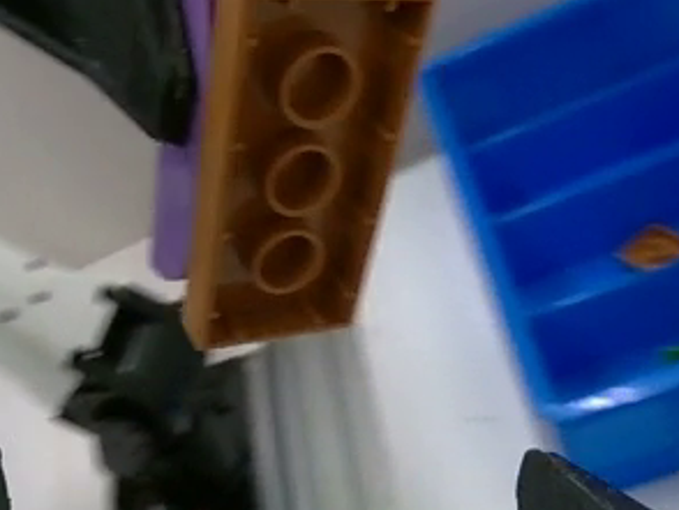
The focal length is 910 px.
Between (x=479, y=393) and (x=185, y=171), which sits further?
(x=479, y=393)

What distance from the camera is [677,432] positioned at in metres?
0.43

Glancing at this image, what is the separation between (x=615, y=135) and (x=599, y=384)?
19.4 centimetres

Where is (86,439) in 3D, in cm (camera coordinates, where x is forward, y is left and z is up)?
(66.7, 19.1, -13.9)

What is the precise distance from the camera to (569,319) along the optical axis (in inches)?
19.40

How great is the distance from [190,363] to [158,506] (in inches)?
5.05

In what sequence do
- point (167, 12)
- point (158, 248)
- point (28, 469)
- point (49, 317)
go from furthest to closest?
point (28, 469) > point (49, 317) > point (158, 248) > point (167, 12)

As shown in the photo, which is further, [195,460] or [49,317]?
[195,460]

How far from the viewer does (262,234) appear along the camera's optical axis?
0.505ft

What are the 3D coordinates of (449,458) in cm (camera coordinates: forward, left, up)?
(52.5, -6.4, -11.9)

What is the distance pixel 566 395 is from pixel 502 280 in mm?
81

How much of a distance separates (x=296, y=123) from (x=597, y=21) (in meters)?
0.56

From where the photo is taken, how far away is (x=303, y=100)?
142 mm

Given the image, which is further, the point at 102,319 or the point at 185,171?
the point at 102,319

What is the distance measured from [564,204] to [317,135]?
16.75 inches

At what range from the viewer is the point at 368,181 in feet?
0.51

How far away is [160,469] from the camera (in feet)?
1.72

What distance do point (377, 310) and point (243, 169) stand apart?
49.9cm

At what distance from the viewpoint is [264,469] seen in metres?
0.58

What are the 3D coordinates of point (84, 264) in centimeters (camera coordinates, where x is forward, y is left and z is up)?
(82.7, 23.5, -0.9)

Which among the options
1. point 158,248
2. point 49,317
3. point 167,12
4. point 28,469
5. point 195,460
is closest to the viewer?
point 167,12

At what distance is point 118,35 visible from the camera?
15.4cm

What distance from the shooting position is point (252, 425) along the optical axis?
0.61m
